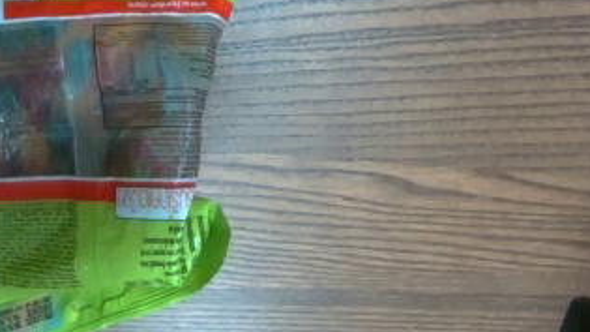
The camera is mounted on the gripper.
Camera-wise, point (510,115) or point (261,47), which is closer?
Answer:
Point (261,47).
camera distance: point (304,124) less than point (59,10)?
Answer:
No.
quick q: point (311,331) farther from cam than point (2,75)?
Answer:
Yes.
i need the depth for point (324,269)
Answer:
33.5 cm.
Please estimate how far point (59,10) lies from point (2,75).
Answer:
3.5 cm.
